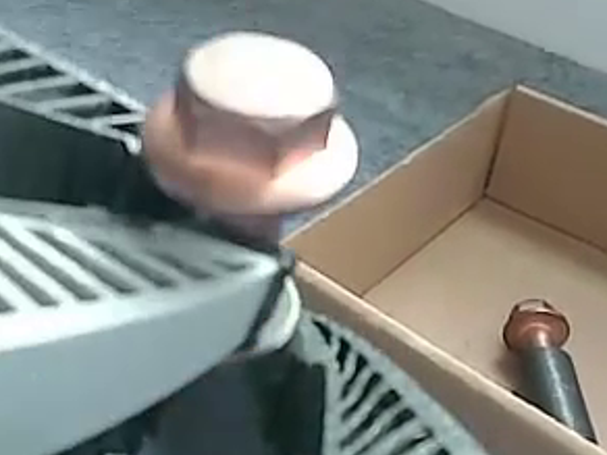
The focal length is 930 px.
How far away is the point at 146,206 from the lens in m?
0.100

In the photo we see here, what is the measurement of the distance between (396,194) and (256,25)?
21.5 cm

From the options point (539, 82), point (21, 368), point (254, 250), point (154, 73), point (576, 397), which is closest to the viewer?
point (21, 368)

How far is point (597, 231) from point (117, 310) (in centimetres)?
30.9

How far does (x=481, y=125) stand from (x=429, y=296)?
0.068 metres

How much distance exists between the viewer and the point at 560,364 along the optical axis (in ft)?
0.939

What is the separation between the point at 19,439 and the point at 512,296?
0.279 meters

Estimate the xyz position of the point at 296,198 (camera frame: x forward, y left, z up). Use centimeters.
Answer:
(8.8, 0.1, 0.3)

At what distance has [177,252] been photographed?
0.293 feet

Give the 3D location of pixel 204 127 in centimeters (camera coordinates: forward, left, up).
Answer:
(8.4, 0.9, 0.9)

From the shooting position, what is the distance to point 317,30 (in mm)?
501

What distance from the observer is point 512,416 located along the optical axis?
8.79 inches

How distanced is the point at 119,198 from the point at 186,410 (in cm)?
2.5

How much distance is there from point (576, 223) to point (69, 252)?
308mm

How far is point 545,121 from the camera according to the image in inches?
13.86

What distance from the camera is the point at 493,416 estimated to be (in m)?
0.227

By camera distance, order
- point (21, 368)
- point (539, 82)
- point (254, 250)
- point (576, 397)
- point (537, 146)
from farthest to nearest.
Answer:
point (539, 82) > point (537, 146) > point (576, 397) > point (254, 250) > point (21, 368)

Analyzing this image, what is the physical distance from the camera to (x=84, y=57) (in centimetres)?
45.0

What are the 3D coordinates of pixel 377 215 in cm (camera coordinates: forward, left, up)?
(30.9, -2.4, 0.4)

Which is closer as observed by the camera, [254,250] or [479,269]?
[254,250]

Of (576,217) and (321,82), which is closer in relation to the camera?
(321,82)

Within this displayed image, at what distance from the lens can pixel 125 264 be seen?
85mm

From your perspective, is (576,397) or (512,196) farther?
(512,196)
